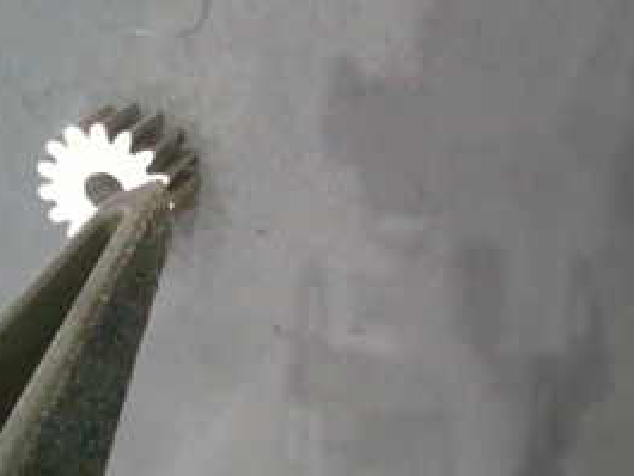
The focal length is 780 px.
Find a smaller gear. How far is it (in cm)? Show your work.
Position in the image: (116, 154)
Edge pixels: (46, 180), (189, 149)
Size in pixels = √((189 − 46)² + (180 − 149)²) = 146 px
Actual size ≈ 5.2 cm
Distance from the camera = focal length × actual size ÷ size in pixels = 780 × 5.2 ÷ 146 = 27.8 cm
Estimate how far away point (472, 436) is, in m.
0.34
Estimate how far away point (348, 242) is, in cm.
30.9
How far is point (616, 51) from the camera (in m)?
0.27
